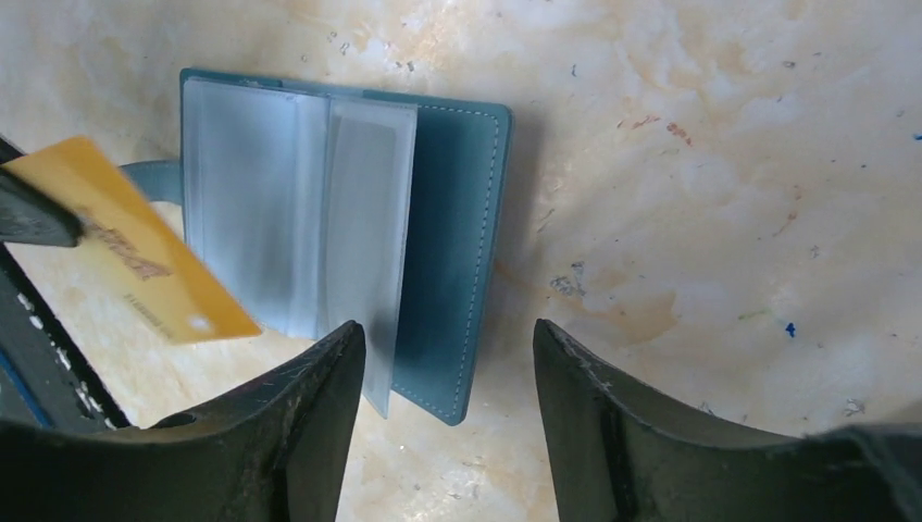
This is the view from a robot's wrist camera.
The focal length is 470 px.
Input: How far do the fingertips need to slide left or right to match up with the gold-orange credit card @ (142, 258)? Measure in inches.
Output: left 4.1 in
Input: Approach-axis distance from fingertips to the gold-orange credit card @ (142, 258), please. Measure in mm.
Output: 23 mm
